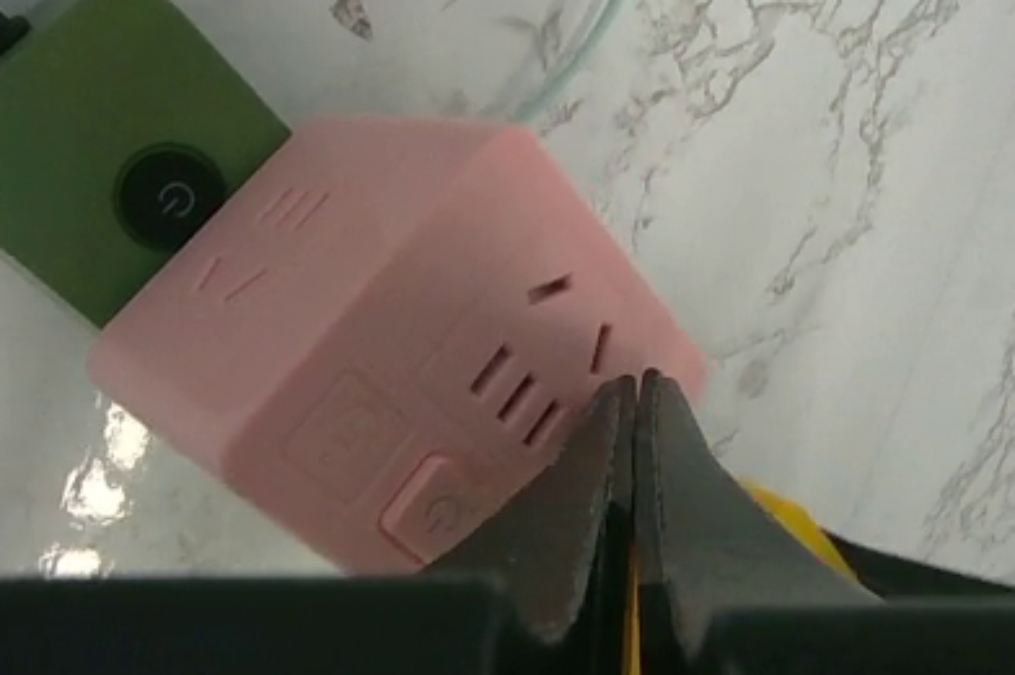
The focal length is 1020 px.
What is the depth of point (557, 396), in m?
0.147
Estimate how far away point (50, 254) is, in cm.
14.5
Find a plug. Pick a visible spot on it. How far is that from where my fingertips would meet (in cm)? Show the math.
Where the fingertips would meet: at (632, 404), depth ≈ 14.9 cm
Plug: at (379, 340), depth ≈ 12.7 cm
Forward = object depth − fingertip depth = 12.7 − 14.9 = -2.2 cm
Right of the fingertips ≈ -3.2 cm
Down from the fingertips ≈ -1.1 cm
Straight-line distance = √(forward² + right² + down²) = √((-2.2)² + (-3.2)² + (-1.1)²) = 4.0 cm
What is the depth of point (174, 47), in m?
0.151
